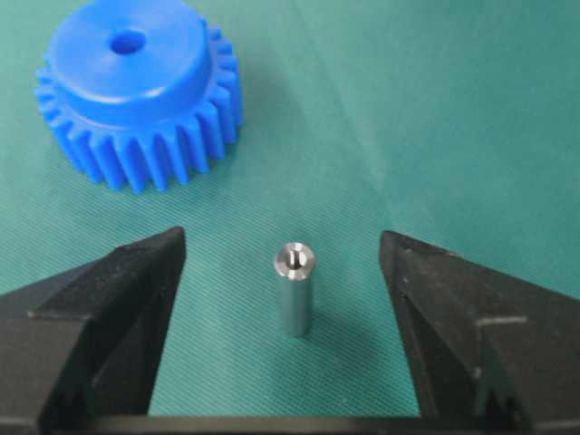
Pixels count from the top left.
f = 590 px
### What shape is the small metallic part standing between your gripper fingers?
A small upright cylinder

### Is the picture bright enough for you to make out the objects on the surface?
Yes, the scene is lit well enough to see the objects clearly.

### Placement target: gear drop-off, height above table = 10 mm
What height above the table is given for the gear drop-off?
The gear drop-off height is 10 mm above the table.

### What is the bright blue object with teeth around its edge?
It is a blue gear with a raised round hub.

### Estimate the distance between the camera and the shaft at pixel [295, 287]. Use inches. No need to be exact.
The depth is 7 inches.

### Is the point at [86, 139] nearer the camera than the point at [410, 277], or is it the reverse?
It looks like the point at [410, 277] is nearer.

